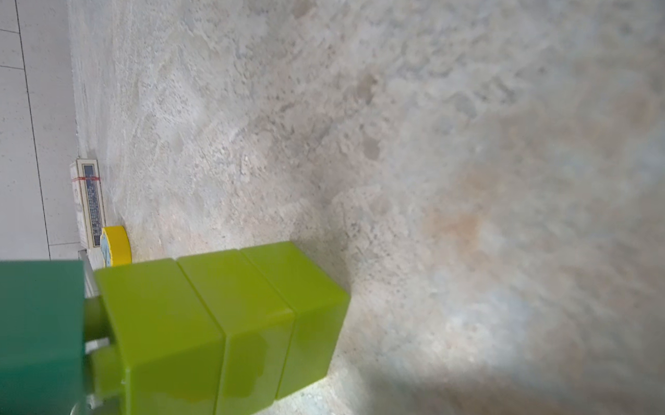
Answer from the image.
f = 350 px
**does pixel x=628, y=257 exceed 7.6 cm in distance from the camera
Return JSON.**
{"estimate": false}

**I'd like the distance from the camera to pixel x=89, y=357. (Unit: centimeters) No need to be exact. Return JSON.**
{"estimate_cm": 7}

**If I'm looking through this camera, how far away is pixel x=461, y=407? (Unit: centimeters) No need to be exact. Return JSON.**
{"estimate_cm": 8}

